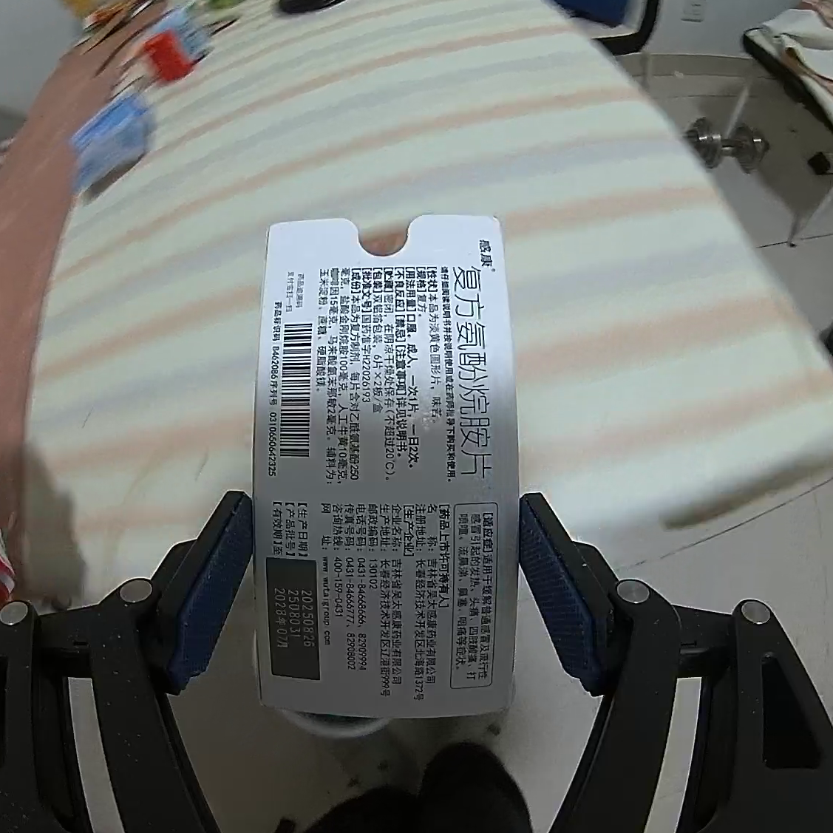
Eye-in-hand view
Guess how far the flat silver medicine box is from the lens. Answer in metres. Answer in JSON. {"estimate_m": 0.112}
I'm about to grab the flat silver medicine box. How wide is it, in metres? Answer in JSON. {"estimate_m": 0.067}
